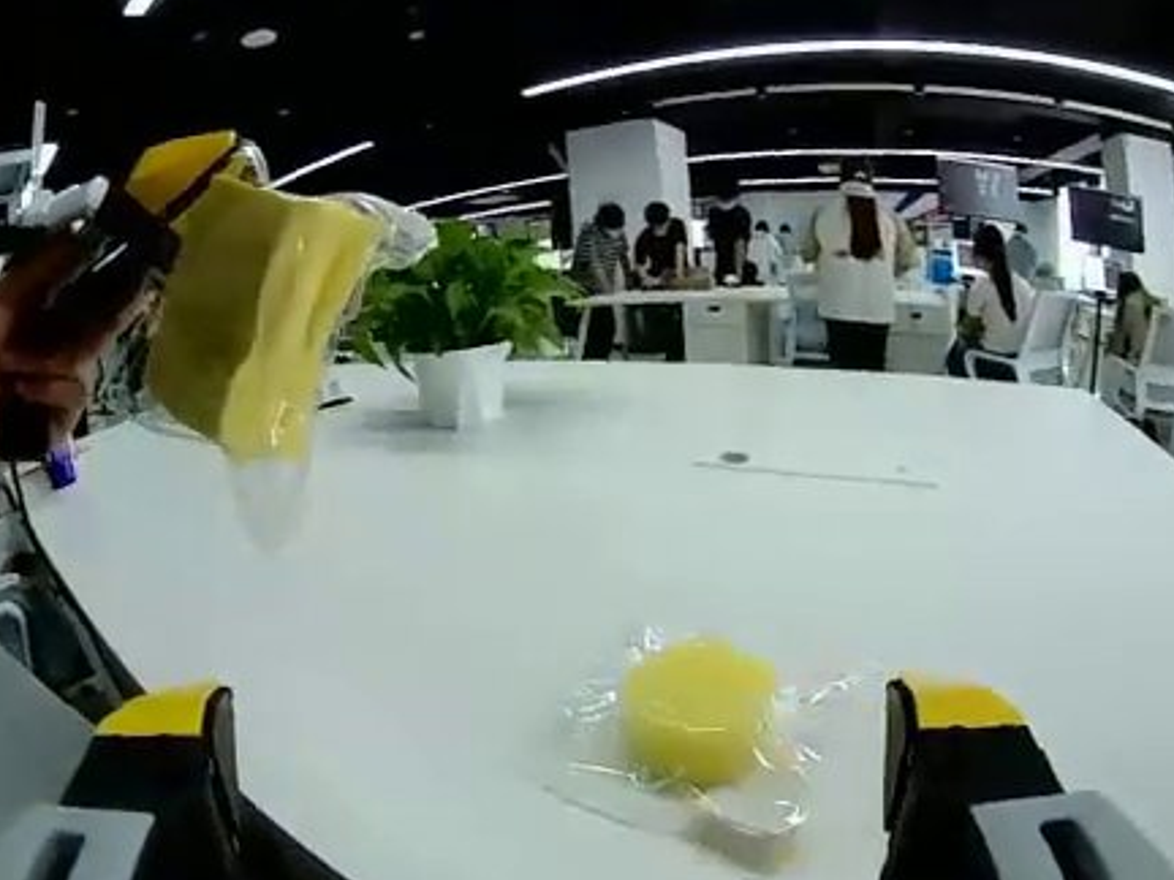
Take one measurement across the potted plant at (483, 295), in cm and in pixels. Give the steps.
True size ≈ 28.5 cm
Endpoints: (408, 377), (530, 245)
Size in pixels = √((530 - 408)² + (377 - 245)²) = 180 px
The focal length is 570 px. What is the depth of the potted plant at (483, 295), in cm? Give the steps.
Distance from the camera = focal length × true size / size in pixels = 570 × 28.5 / 180 = 90.2 cm
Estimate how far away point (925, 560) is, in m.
0.403
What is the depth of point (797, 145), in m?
5.273
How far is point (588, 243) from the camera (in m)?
3.978
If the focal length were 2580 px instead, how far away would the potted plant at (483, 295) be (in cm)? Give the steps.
Distance from the camera = focal length × true size / size in pixels = 2580 × 28.5 / 180 = 408.5 cm
